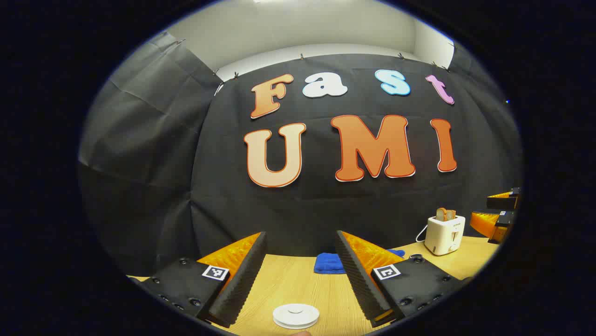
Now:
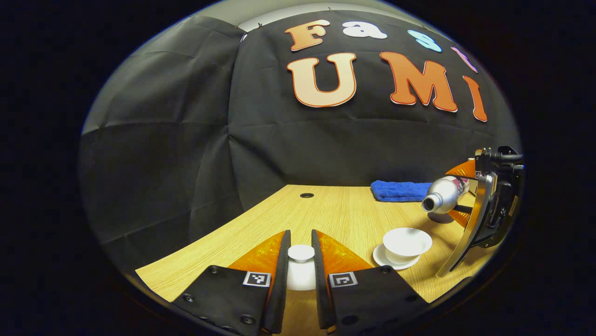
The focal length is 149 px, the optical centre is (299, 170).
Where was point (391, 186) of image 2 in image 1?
[333, 259]
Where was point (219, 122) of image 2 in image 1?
[181, 188]
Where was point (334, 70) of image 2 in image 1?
[283, 146]
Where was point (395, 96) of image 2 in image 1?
[340, 173]
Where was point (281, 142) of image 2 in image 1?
[233, 215]
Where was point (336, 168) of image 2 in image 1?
[281, 242]
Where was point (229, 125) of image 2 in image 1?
[191, 192]
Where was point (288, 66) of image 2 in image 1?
[245, 138]
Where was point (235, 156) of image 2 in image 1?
[195, 219]
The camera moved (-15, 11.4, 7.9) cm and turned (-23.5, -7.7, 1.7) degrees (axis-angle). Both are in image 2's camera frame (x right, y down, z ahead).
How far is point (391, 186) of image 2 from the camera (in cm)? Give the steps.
Same point in image 1: (333, 259)
Lens distortion: too large to triangulate
Depth by eye: about 53.1 cm
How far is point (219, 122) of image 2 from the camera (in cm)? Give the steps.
Same point in image 1: (181, 188)
Lens distortion: too large to triangulate
Depth by eye: about 60.6 cm
